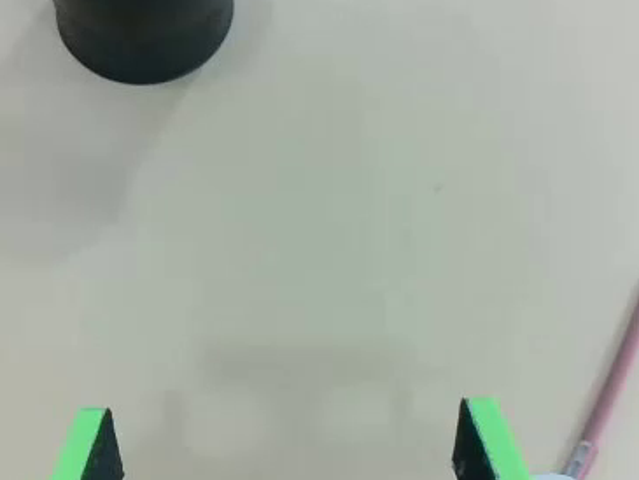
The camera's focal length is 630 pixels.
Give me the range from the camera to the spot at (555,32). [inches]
12.7 inches
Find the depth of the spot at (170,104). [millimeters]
270 millimeters
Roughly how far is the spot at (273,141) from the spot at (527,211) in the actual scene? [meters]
0.128 meters
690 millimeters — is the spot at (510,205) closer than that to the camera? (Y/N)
Y
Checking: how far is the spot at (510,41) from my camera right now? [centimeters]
31.3 centimeters
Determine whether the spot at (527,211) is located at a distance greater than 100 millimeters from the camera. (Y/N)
Y
